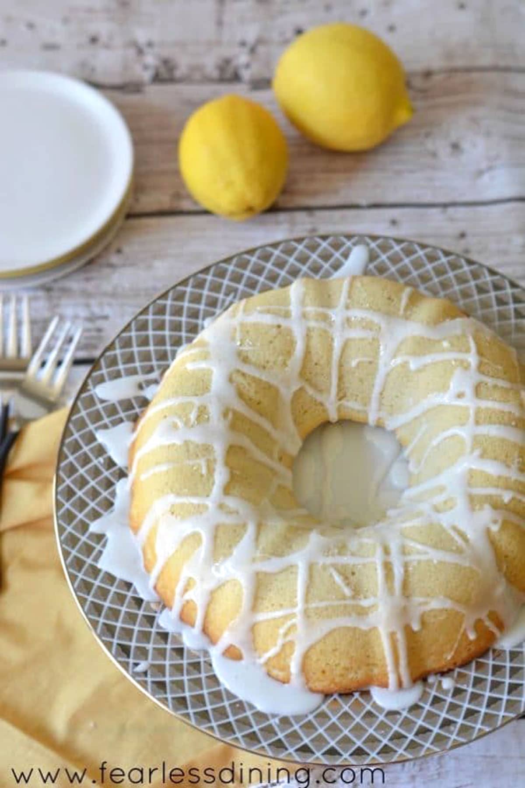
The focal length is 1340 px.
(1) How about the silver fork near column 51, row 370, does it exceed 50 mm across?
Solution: no
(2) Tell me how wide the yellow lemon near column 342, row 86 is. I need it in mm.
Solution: approximately 70 mm
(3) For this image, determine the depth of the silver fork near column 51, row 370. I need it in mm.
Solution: approximately 747 mm
